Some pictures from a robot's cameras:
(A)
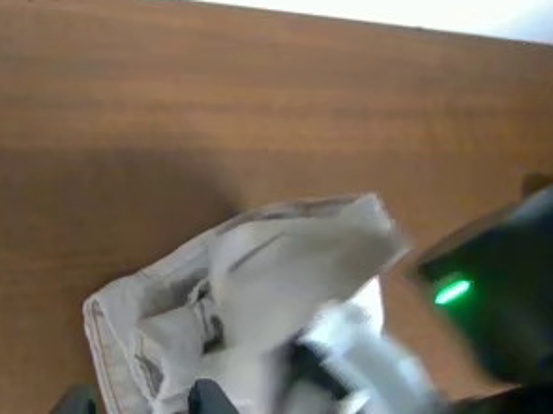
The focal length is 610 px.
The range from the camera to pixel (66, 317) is 38.9 cm.
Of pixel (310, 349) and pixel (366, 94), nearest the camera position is pixel (310, 349).
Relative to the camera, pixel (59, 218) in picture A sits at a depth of 40.8 cm.
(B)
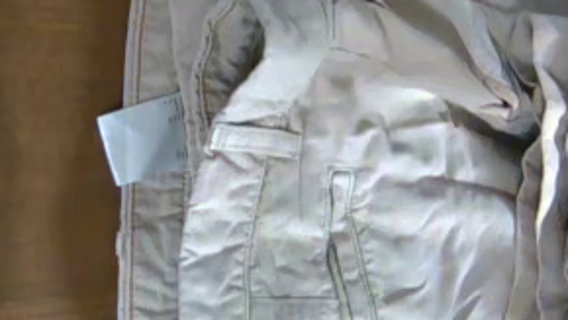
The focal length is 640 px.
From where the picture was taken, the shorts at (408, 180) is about 36.3 cm away.
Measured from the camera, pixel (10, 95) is 29.1 cm away.
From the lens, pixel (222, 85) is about 28.9 cm away.
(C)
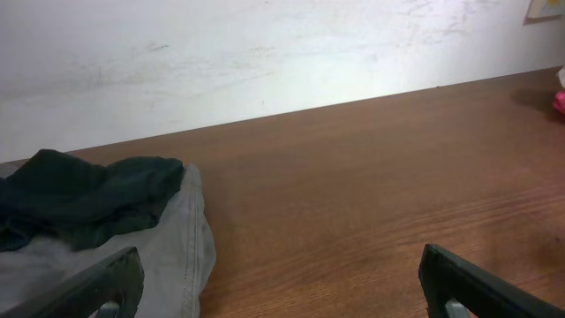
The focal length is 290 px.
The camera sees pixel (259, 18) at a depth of 54.1 cm.
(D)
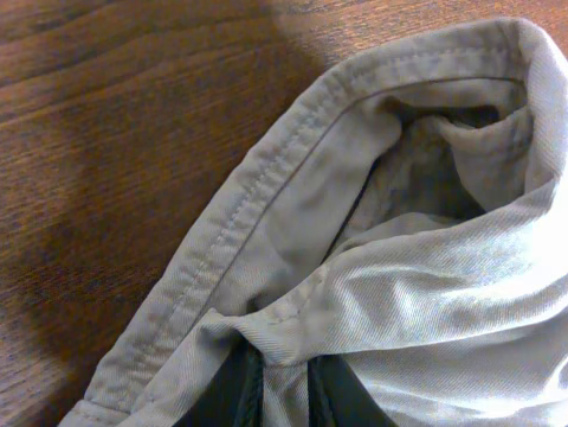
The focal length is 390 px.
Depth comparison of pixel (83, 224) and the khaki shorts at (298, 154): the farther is the khaki shorts at (298, 154).
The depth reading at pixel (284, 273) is 11.7 cm.
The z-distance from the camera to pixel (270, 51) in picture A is 57.5 cm.
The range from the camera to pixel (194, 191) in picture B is 27.5 cm.
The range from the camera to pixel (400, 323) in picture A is 54.8 cm.
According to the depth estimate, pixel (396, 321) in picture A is 54.6 cm from the camera.
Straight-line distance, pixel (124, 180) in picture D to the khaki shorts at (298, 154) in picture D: 4.8 cm.
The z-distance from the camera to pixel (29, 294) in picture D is 8.9 cm.
